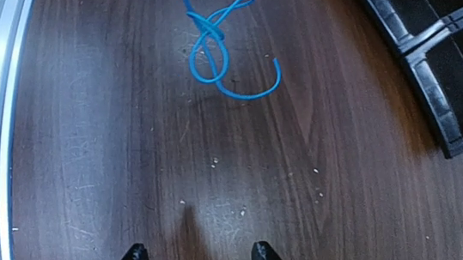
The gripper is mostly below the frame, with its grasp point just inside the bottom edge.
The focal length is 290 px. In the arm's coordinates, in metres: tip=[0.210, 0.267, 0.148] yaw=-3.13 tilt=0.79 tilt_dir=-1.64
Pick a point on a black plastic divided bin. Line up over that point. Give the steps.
Black plastic divided bin: pixel (436, 91)
Going straight down, the gripper lands at: (187, 232)
Offset right in the image ≈ 0.250 m
Offset up in the image ≈ 0.106 m
Image right, in the arm's axes = (cos(yaw), sin(yaw)) = (cos(-3.13), sin(-3.13)) = (-1.000, -0.012)
Image up, in the arm's axes = (-sin(yaw), cos(yaw)) = (0.012, -1.000)
Move = offset right × image right + offset up × image up = 0.250 × (-1.000, -0.012) + 0.106 × (0.012, -1.000) = (-0.249, -0.109) m
New position = tip + move = (0.210, 0.267) + (-0.249, -0.109) = (-0.039, 0.158) m
Length of the move = √((-0.249)² + (-0.109)²) = 0.272 m
Lined up to begin with (within 0.02 m)? 0.272 ≥ 0.02, so no
